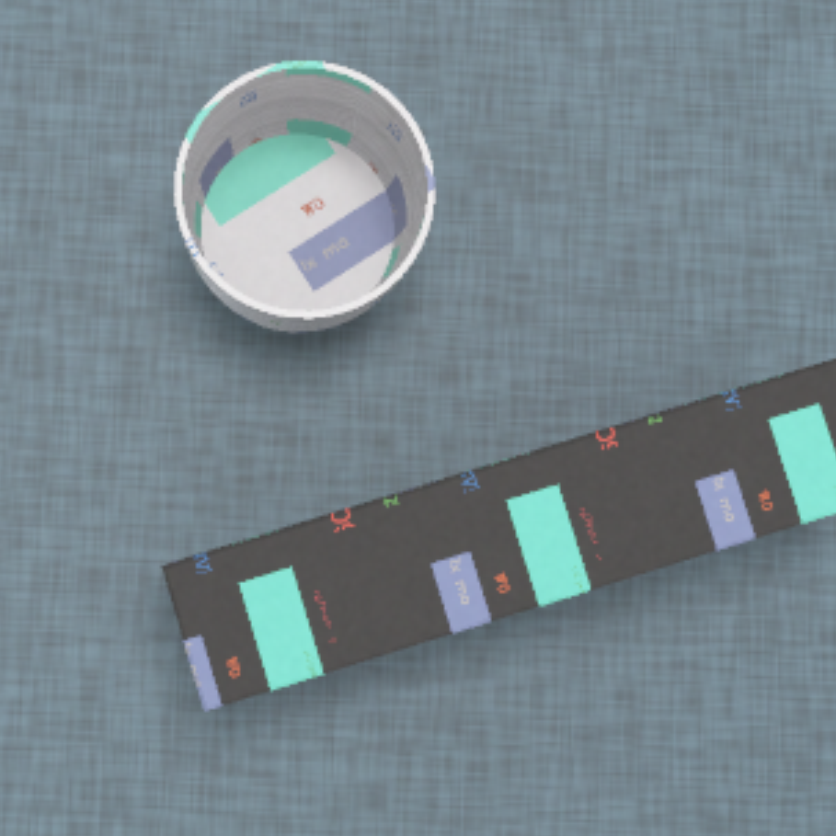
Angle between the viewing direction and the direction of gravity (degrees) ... 5°
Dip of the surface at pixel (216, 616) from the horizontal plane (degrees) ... 0°
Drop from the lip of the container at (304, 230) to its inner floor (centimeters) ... 6.5 centimetres
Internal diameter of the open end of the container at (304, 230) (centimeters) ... 5.2 centimetres
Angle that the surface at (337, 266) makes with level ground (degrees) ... 0°
